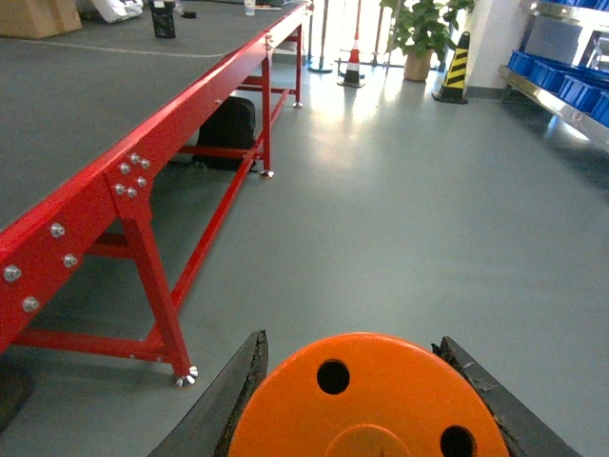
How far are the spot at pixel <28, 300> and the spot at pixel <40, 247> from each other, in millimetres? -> 70
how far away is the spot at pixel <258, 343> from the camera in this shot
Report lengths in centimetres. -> 9.3
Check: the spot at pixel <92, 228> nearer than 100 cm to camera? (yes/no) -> yes
